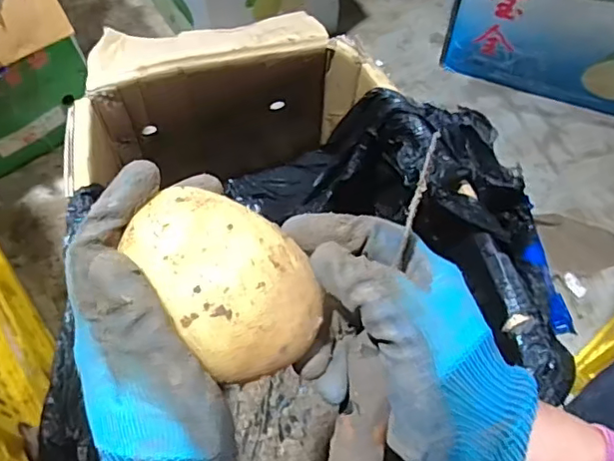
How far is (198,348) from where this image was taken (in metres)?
0.246

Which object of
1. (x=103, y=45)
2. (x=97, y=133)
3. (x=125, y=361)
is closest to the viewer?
(x=125, y=361)

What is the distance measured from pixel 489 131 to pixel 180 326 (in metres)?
0.445

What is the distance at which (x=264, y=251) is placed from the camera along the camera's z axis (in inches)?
10.24

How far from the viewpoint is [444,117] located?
1.996 ft

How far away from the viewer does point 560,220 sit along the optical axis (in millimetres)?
951

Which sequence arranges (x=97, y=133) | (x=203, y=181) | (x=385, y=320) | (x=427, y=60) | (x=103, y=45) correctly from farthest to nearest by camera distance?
(x=427, y=60) → (x=103, y=45) → (x=97, y=133) → (x=203, y=181) → (x=385, y=320)

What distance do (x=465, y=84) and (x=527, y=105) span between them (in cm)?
12.3

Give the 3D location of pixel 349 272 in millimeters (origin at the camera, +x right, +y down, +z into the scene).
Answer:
(20, 20, 275)

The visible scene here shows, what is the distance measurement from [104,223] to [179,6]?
0.881 meters

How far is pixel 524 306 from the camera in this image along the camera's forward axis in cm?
48.0

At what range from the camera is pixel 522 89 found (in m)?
1.097

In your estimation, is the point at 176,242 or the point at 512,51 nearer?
the point at 176,242

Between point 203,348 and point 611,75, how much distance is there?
0.982 meters

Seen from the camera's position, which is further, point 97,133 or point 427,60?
point 427,60

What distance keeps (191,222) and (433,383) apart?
12.9 cm

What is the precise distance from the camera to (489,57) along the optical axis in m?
1.065

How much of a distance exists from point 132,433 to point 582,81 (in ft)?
3.326

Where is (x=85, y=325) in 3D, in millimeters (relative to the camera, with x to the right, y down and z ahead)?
(-98, 42, 246)

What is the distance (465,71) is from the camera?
1.123 meters

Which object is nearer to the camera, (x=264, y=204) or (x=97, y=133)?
(x=97, y=133)

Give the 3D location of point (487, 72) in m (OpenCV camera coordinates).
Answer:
(0.349, -0.308, 1.103)

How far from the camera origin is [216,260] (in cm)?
24.7
